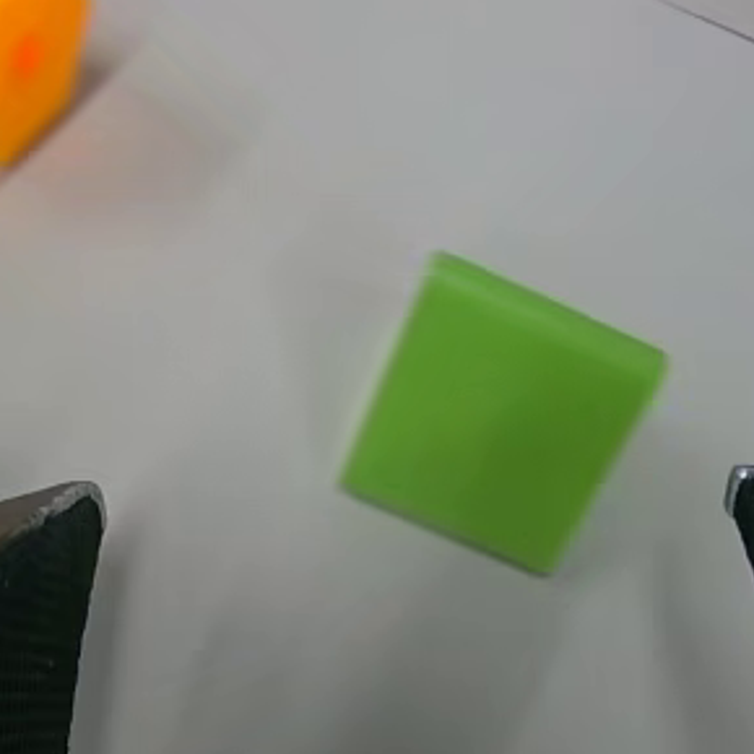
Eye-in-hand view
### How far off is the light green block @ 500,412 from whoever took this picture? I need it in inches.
4.4 inches.

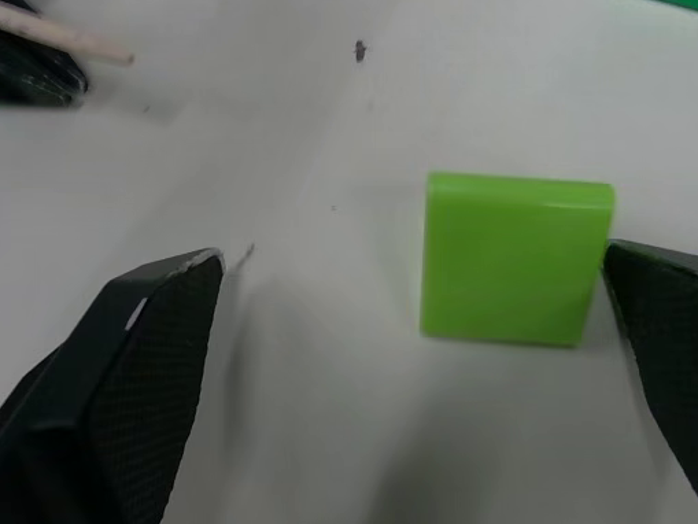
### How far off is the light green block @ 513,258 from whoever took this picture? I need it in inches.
3.5 inches.

